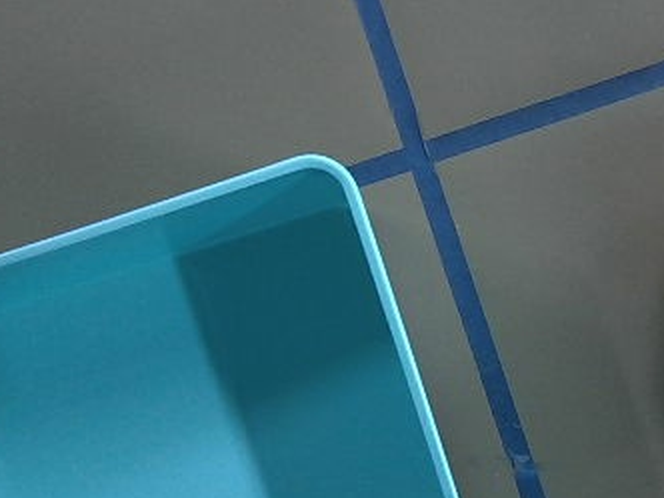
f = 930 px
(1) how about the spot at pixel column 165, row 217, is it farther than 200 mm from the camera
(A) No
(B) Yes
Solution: B
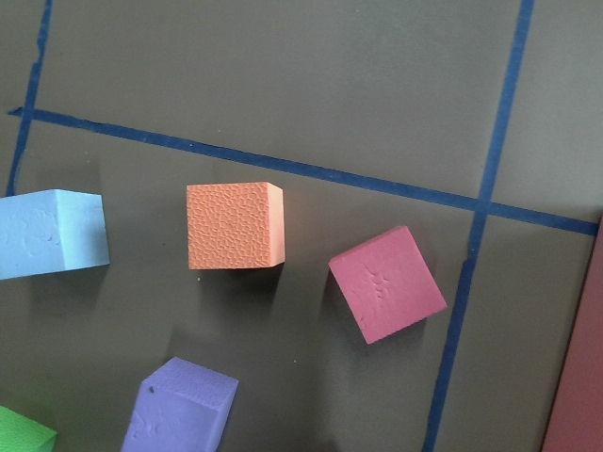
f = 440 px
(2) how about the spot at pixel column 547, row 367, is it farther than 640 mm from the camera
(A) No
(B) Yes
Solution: A
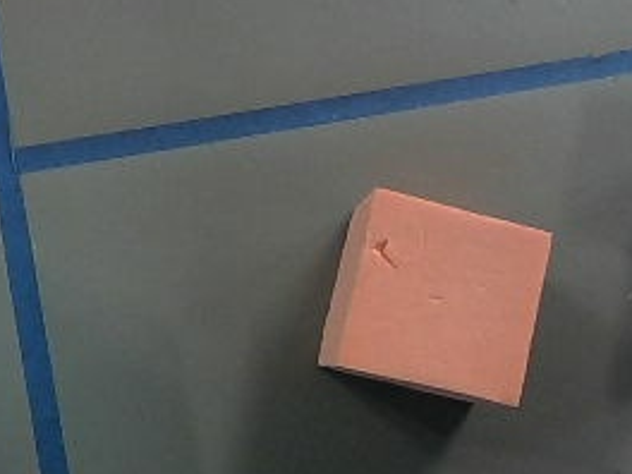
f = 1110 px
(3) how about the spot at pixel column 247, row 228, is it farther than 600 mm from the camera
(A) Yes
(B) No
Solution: B
